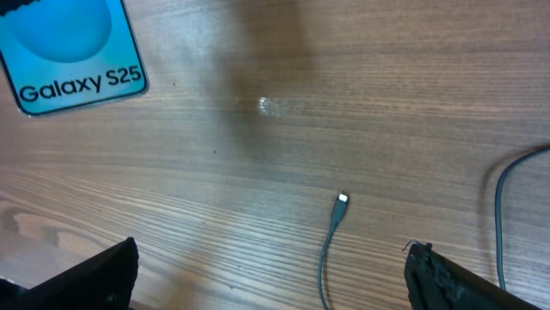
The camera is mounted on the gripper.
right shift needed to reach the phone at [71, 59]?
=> no
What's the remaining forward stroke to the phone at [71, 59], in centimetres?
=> That'd be 9.3 centimetres.
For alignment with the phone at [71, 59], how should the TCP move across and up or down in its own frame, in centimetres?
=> Move 11.5 centimetres to the left and 5.5 centimetres up.
